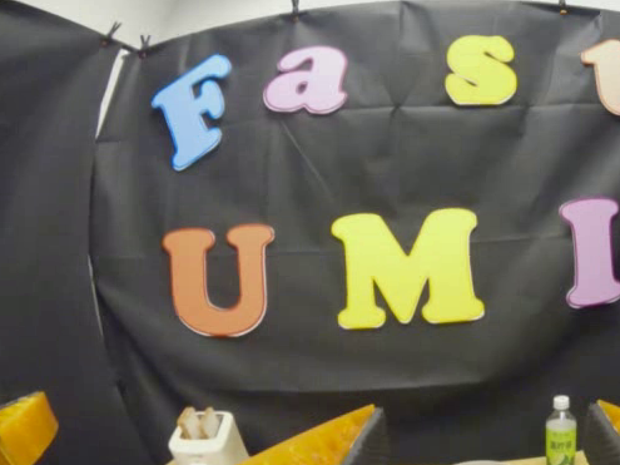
<question>In this picture, how far from the camera is the surface at (x=524, y=370), in centimetres? Format: JSON</question>
<answer>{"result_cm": 87.8}</answer>
<question>Tell me how far into the scene the surface at (x=477, y=268) sits, measured from the camera. [centimetres] Format: JSON</question>
<answer>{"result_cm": 96.4}</answer>
<question>In this picture, how far from the camera is the surface at (x=312, y=192), in centimetres? Format: JSON</question>
<answer>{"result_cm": 110.0}</answer>
<question>what depth is the surface at (x=428, y=337) at
[centimetres] Format: JSON</question>
<answer>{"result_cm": 96.4}</answer>
<question>camera to the surface at (x=499, y=199) distance pls
[centimetres] Format: JSON</question>
<answer>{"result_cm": 98.2}</answer>
<question>What's the distance to the surface at (x=486, y=113) from the camera position, in centimetres? Format: JSON</question>
<answer>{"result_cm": 102.8}</answer>
